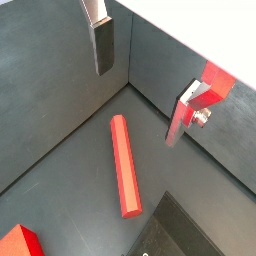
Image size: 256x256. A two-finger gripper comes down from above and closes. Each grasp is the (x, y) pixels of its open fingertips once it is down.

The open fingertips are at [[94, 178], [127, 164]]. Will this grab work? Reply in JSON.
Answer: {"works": false, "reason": "finger_hits_object"}

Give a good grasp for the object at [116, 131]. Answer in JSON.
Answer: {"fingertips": [[110, 167], [137, 161]]}

